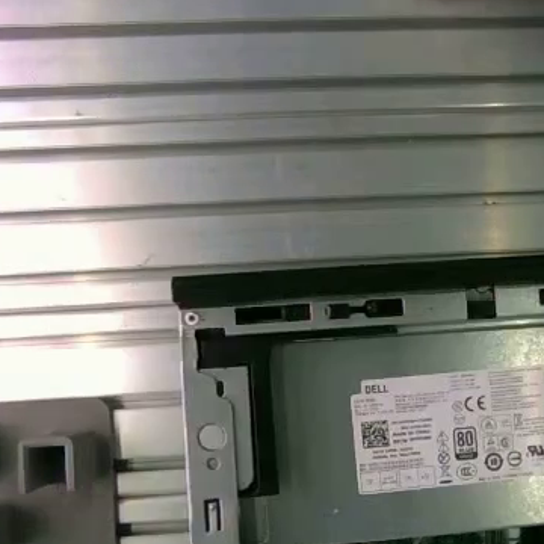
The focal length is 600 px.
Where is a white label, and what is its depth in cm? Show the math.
Pixel: (461, 428)
Endpoints: (449, 374), (459, 484)
Apparent size = sqrt((459 - 449)^2 + (484 - 374)^2) = 110 px
True size ≈ 4.1 cm
Distance = focal length * true size / apparent size = 600 * 4.1 / 110 = 22.4 cm
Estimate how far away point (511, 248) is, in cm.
38.8
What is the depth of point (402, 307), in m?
0.215
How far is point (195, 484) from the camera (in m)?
0.211
